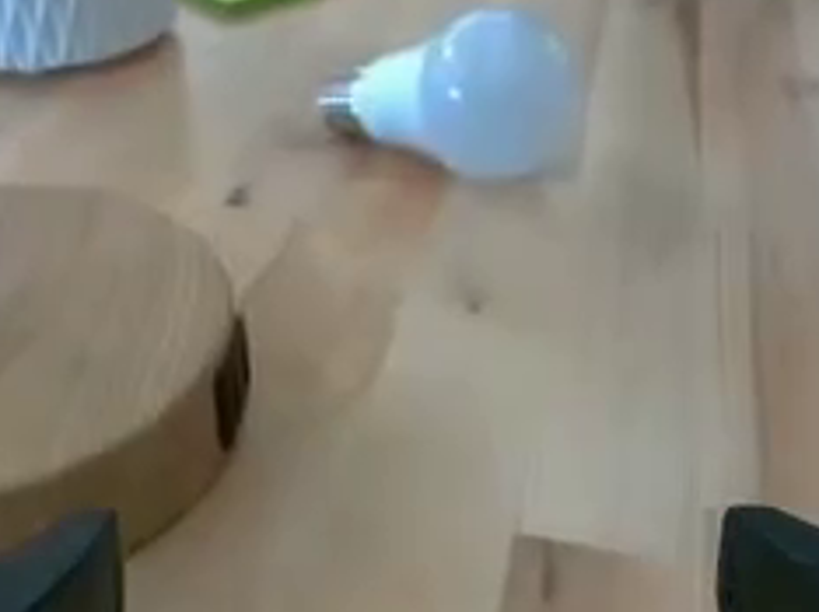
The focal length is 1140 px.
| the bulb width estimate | 3 inches. |
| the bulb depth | 16 inches. |
